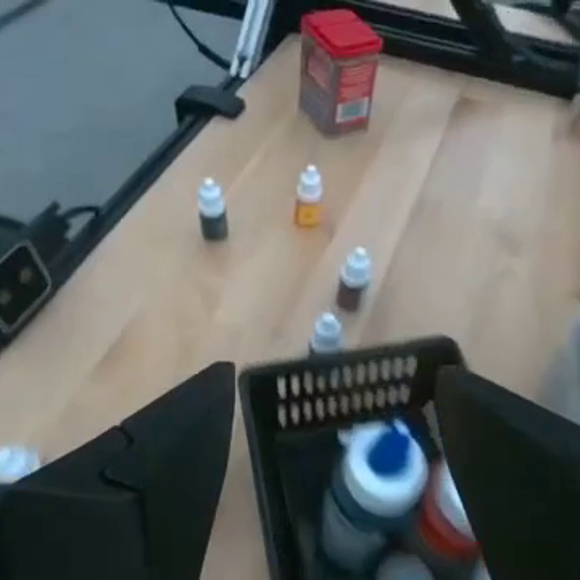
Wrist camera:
Q: From the wrist camera's point of view, how high or low is the blue-capped bottle seen at [385, 459] relative to the gripper's aim? Use cm. Roughly is fine. Reply in plain English.
A: Shift 6 cm down to line up.
Q: Is the gripper currently to the right of the blue-capped bottle seen at [385, 459], so that it must move left? Write 1 for yes and 0 for no.
A: 0
Q: how far till the fingertips are even with the blue-capped bottle seen at [385, 459]
Use cm. Roughly is fine. Reply in plain English.
A: 5 cm more.
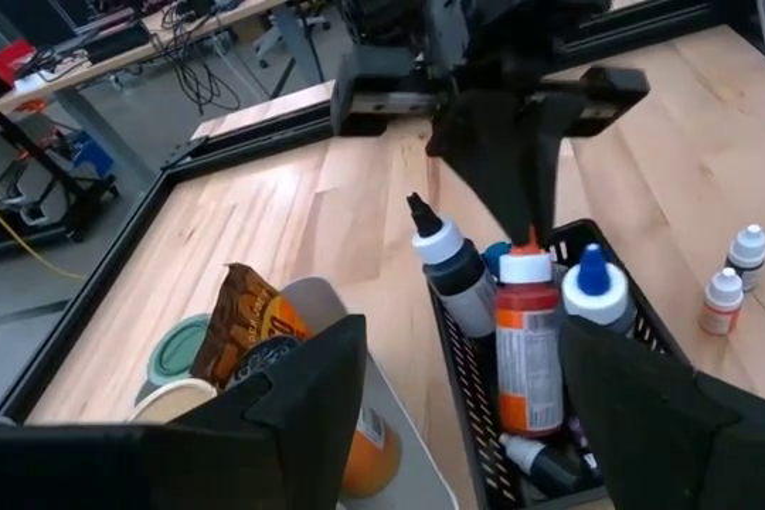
Q: Is the gripper currently to the right of the snack packet seen at [248, 323], so that it must move left? Write 1 for yes and 0 for no.
A: 1
Q: how far till the fingertips are even with the snack packet seen at [248, 323]
Use cm. Roughly is fine. Reply in plain English.
A: 13 cm more.
